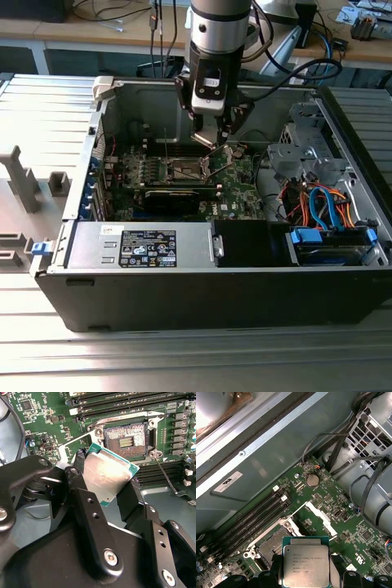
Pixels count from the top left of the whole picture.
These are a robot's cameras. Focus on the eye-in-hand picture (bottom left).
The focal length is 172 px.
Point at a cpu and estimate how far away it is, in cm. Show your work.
Pixel: (107, 473)
Endpoints: (87, 456), (122, 487)
Size in pixels = √((122 - 87)² + (487 - 456)²) = 47 px
True size ≈ 4.0 cm
Distance from the camera = focal length × true size / size in pixels = 172 × 4.0 / 47 = 14.6 cm
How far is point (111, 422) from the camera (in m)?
0.225
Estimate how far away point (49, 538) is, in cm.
6.7
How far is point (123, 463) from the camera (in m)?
0.134
